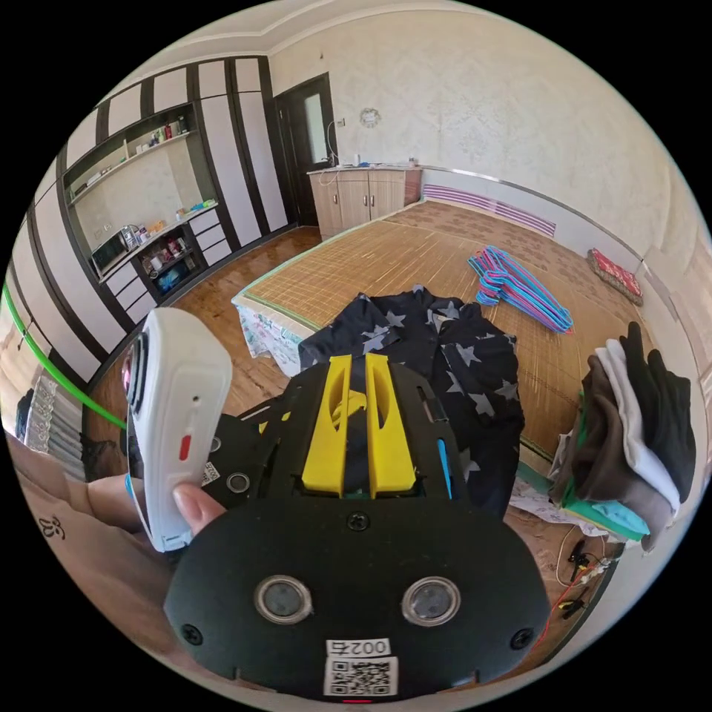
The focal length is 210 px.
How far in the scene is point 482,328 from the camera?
53.1 centimetres

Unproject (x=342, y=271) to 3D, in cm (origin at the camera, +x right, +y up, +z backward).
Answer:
(-6.9, 36.5, -79.9)

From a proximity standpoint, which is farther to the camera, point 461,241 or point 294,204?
point 294,204

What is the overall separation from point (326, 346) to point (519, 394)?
1.654ft

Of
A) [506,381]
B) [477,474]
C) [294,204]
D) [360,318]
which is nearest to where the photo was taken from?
[477,474]

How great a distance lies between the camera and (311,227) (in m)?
2.90

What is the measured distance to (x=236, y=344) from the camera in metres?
1.41

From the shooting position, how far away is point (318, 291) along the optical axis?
716 mm

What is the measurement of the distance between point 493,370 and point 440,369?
0.14 m

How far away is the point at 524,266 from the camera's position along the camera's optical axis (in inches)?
33.08

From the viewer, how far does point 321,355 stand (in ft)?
1.65

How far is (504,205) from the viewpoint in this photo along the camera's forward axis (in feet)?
4.33

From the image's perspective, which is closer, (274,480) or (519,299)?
(274,480)

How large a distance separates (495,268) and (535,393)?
46.6 centimetres

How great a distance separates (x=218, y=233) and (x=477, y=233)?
295.3cm

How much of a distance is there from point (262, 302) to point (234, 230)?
259.6cm

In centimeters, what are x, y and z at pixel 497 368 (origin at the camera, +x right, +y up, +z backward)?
(34.4, -2.0, -45.2)

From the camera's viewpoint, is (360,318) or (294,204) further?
(294,204)

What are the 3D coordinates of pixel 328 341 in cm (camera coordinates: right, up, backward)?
(-8.0, 5.0, -52.8)

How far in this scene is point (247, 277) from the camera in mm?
2043

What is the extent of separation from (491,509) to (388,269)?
2.707 ft

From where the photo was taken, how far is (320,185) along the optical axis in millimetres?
1809

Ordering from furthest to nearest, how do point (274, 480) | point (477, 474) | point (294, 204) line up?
1. point (294, 204)
2. point (477, 474)
3. point (274, 480)
